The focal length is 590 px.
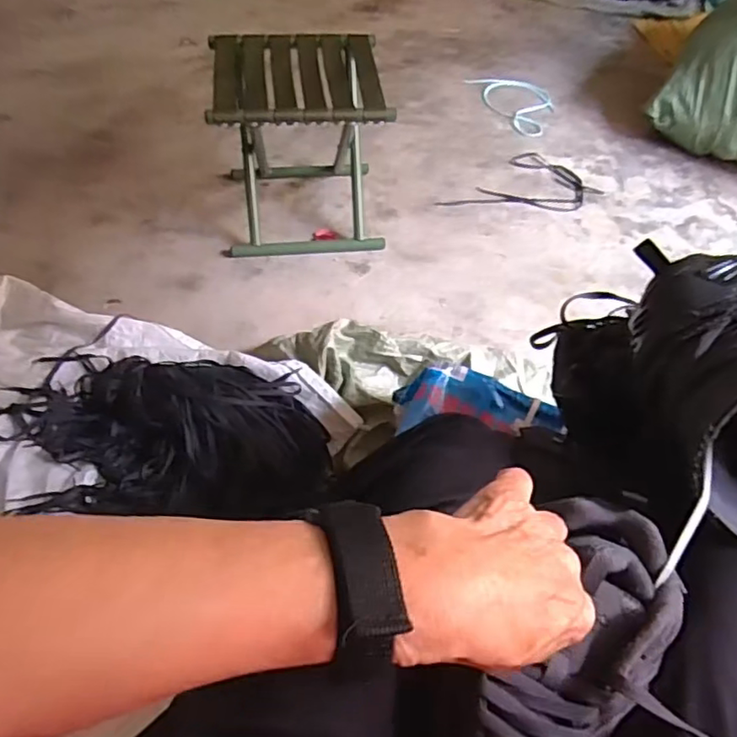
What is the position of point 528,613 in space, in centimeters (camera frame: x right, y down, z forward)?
(6.2, 9.5, 22.9)

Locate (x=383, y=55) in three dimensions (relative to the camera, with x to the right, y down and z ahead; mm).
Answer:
(43, -905, 1711)

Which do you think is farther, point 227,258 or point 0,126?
point 0,126

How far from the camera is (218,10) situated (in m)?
1.871

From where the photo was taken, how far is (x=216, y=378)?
0.856 meters

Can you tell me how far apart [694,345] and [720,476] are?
0.092 meters

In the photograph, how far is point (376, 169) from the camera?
133.4 cm

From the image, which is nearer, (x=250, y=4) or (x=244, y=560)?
(x=244, y=560)

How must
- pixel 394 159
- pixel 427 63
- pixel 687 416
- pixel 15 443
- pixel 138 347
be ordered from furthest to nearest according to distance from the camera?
pixel 427 63
pixel 394 159
pixel 138 347
pixel 15 443
pixel 687 416

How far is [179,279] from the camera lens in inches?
44.51

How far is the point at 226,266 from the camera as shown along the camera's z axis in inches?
45.32

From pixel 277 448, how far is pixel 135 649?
0.608 metres

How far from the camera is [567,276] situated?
3.986ft

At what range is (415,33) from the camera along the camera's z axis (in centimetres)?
175.2

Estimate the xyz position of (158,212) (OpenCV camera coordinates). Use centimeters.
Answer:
(-43.7, -32.6, 123.5)

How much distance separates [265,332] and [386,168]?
0.529 metres

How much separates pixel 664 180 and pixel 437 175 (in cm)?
53.7

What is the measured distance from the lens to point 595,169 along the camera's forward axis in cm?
142.1

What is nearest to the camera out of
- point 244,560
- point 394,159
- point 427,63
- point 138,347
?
point 244,560

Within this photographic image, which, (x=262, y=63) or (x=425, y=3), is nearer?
(x=262, y=63)

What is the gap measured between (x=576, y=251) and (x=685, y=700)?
104.8 centimetres

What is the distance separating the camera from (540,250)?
124.0cm

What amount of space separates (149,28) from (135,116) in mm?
524
